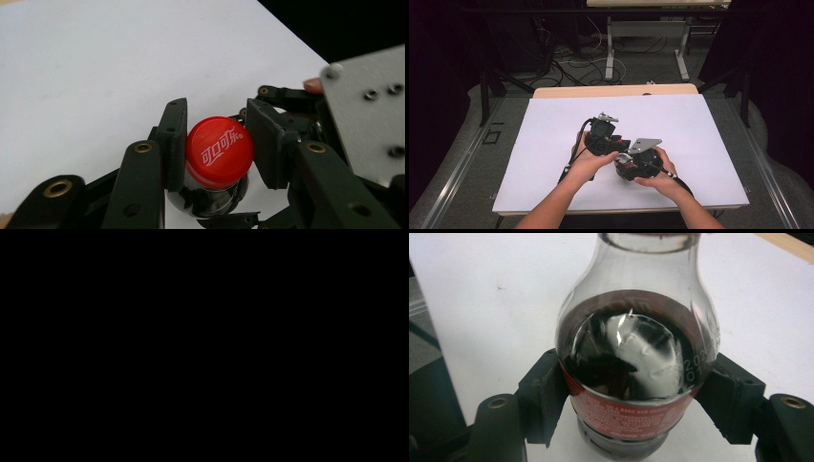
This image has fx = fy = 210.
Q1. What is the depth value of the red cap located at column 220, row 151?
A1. About 10.5 cm.

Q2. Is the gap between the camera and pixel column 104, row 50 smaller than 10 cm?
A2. No.

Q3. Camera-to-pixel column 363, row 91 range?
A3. About 8.3 cm.

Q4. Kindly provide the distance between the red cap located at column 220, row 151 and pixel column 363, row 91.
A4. About 6.6 cm.

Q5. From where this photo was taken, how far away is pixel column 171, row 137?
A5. About 8.0 cm.

